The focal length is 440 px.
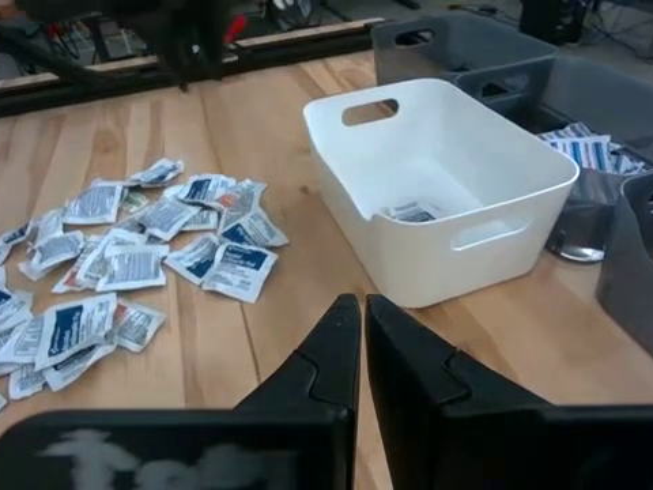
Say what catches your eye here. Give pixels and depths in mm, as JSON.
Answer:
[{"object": "white bin", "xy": [441, 177], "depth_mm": 416}]

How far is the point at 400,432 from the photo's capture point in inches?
3.10

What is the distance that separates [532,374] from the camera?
0.841 ft

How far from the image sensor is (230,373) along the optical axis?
275 mm

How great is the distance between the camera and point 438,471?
0.205ft

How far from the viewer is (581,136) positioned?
0.395 meters

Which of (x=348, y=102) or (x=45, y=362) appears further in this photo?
(x=348, y=102)

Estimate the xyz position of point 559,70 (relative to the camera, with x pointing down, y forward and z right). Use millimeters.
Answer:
(-173, 432, 231)

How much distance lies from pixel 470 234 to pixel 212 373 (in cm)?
18.2

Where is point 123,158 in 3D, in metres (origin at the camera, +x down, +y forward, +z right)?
(-0.099, 0.505, -0.233)

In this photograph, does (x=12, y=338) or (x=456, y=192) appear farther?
(x=456, y=192)

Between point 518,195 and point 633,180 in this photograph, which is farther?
point 518,195

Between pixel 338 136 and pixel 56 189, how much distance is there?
0.304 meters

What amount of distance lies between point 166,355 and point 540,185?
0.276 m

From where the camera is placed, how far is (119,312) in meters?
0.316

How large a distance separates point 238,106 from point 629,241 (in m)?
0.489

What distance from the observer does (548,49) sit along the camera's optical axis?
0.443 m

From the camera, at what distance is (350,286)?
32.3cm
